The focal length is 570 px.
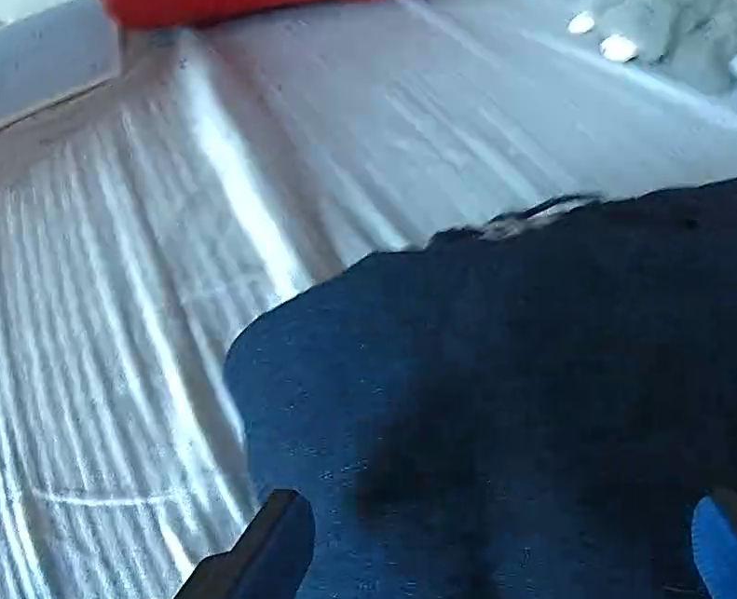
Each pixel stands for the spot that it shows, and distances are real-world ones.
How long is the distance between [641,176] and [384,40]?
0.654 feet

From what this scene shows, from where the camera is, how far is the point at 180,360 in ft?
0.75

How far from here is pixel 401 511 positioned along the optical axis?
0.479 ft

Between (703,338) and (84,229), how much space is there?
0.28 meters

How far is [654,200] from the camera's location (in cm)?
21.8

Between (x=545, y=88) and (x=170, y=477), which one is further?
(x=545, y=88)

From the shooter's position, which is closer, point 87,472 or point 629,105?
point 87,472

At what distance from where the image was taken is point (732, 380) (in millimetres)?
157

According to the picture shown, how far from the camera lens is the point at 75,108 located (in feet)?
1.10

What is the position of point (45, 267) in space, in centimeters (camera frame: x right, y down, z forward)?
(-16.4, -1.8, 25.7)

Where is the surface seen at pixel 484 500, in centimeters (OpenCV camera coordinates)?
(2.9, 5.3, 14.4)

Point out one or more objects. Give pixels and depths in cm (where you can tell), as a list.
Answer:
- white striped cover [40,384]: 22.1 cm
- paper sheet [21,86]

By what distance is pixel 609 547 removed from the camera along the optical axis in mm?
128

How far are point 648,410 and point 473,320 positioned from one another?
5.9 cm

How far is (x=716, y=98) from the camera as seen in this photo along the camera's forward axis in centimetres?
36.5

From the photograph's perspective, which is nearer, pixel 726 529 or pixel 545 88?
pixel 726 529

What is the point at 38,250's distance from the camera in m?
0.26

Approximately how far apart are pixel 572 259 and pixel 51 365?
8.54 inches
